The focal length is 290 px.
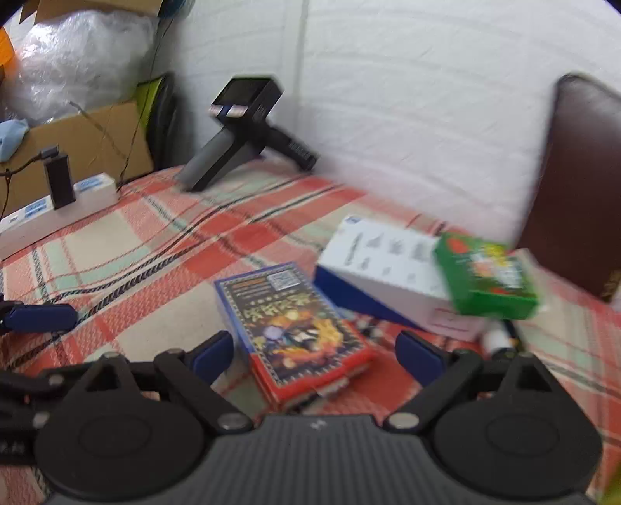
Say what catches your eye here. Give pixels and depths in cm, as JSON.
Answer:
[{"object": "white-and-blue box", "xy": [380, 264], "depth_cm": 17.4}, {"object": "green box", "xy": [485, 276], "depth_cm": 14.5}, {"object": "blue-and-red card box", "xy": [295, 326], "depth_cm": 14.8}]

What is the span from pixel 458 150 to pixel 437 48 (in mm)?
136

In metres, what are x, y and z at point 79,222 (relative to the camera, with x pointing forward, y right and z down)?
(0.242, -0.270, -0.053)

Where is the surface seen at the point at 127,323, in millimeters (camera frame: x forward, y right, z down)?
(151, -119, 34)

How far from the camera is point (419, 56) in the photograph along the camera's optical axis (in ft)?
0.895

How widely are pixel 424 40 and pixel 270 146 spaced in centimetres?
25.2

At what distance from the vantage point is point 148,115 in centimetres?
47.5

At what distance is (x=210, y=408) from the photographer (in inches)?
2.35

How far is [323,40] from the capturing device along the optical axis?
0.324 meters

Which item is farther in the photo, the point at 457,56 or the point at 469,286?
the point at 457,56

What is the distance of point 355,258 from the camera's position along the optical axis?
177mm

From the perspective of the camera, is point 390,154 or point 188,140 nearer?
point 390,154

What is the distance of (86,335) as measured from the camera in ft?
0.442

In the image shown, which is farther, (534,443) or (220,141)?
(220,141)

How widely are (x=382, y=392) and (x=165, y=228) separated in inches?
9.37

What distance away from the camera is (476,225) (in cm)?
33.1

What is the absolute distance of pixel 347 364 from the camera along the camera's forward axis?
0.133 meters

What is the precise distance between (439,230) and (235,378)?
26.8cm
